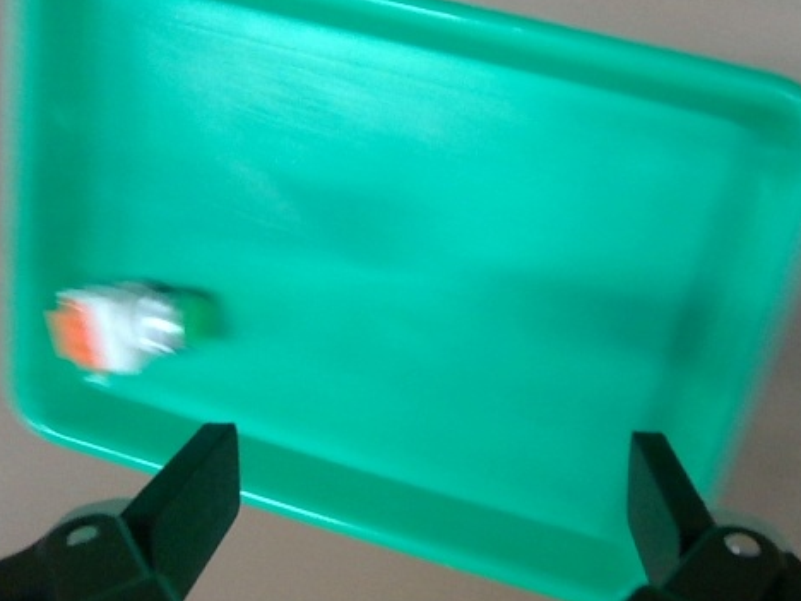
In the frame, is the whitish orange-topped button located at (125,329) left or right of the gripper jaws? left
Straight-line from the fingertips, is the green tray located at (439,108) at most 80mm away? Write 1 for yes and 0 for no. 0
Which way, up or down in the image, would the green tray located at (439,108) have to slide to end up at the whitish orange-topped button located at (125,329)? down
